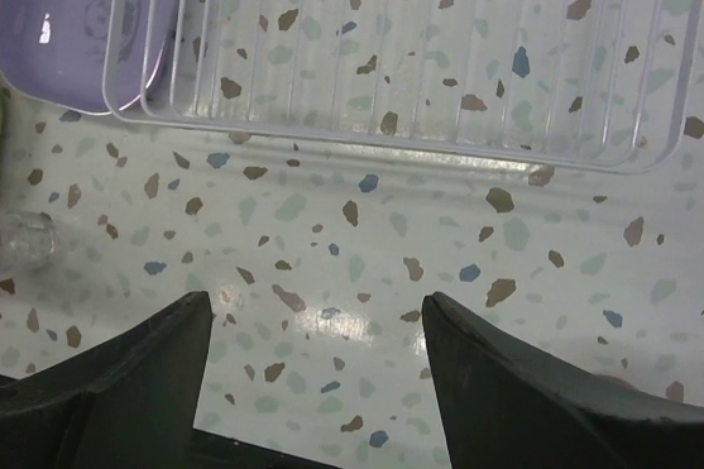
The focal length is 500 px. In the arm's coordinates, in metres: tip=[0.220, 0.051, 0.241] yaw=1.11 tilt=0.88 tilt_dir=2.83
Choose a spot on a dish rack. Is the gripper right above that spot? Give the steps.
Dish rack: at (521, 44)
Where the gripper would land: (372, 260)
Gap right in the picture ≈ 0.108 m
Gap up in the picture ≈ 0.156 m
Picture right, in the arm's axes = (cos(yaw), sin(yaw)) = (cos(1.11), sin(1.11)) = (0.445, 0.896)
Picture up, in the arm's axes = (-sin(yaw), cos(yaw)) = (-0.896, 0.445)
Move = gap right × picture right + gap up × picture up = 0.108 × (0.445, 0.896) + 0.156 × (-0.896, 0.445) = (-0.092, 0.166) m
Goal = tip + move = (0.220, 0.051) + (-0.092, 0.166) = (0.128, 0.217) m
Distance to move = √((-0.092)² + 0.166²) = 0.190 m
Lined up (within 0.02 m)? 0.190 ≥ 0.02, so no
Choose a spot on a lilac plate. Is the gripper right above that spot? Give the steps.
Lilac plate: at (52, 19)
Where the gripper would land: (372, 260)
Gap right in the picture ≈ -0.264 m
Gap up in the picture ≈ 0.199 m
Picture right, in the arm's axes = (cos(yaw), sin(yaw)) = (cos(1.11), sin(1.11)) = (0.445, 0.896)
Picture up, in the arm's axes = (-sin(yaw), cos(yaw)) = (-0.896, 0.445)
Move = gap right × picture right + gap up × picture up = -0.264 × (0.445, 0.896) + 0.199 × (-0.896, 0.445) = (-0.296, -0.148) m
Goal = tip + move = (0.220, 0.051) + (-0.296, -0.148) = (-0.076, -0.097) m
Distance to move = √((-0.296)² + (-0.148)²) = 0.331 m
Lined up (within 0.02 m)? 0.331 ≥ 0.02, so no
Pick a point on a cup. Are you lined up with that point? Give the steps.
Cup: at (10, 243)
Where the gripper would land: (372, 260)
Gap right in the picture ≈ -0.297 m
Gap up in the picture ≈ 0.012 m
Picture right, in the arm's axes = (cos(yaw), sin(yaw)) = (cos(1.11), sin(1.11)) = (0.445, 0.896)
Picture up, in the arm's axes = (-sin(yaw), cos(yaw)) = (-0.896, 0.445)
Move = gap right × picture right + gap up × picture up = -0.297 × (0.445, 0.896) + 0.012 × (-0.896, 0.445) = (-0.143, -0.261) m
Goal = tip + move = (0.220, 0.051) + (-0.143, -0.261) = (0.077, -0.210) m
Distance to move = √((-0.143)² + (-0.261)²) = 0.298 m
Lined up (within 0.02 m)? 0.298 ≥ 0.02, so no
